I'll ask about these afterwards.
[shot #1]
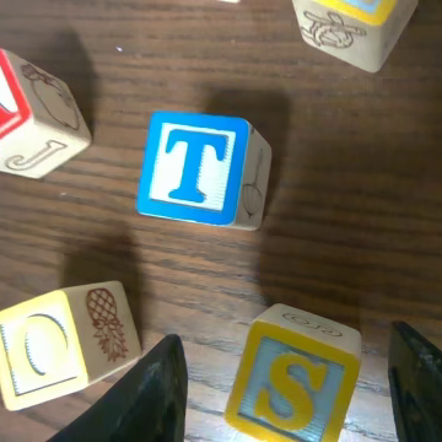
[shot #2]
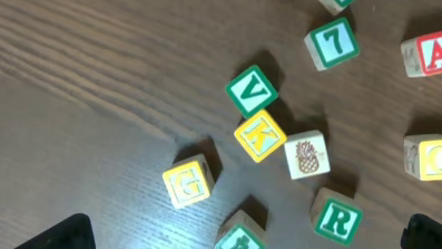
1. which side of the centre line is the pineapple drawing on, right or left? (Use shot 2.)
Right
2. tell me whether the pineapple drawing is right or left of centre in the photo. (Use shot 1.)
Left
